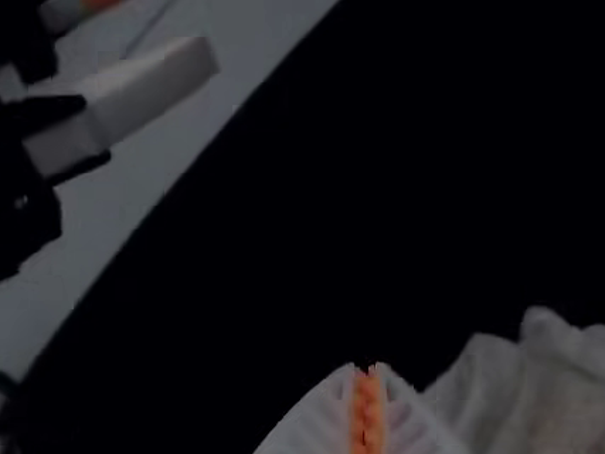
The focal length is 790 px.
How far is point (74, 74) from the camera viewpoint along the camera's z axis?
29.41 inches

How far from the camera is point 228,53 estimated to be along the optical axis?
54.0 cm

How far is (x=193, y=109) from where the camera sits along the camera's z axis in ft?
1.740

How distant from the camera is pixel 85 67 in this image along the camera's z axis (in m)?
0.733

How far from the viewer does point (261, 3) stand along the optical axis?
21.59 inches

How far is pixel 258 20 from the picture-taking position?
538mm

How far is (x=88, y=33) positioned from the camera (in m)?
0.786
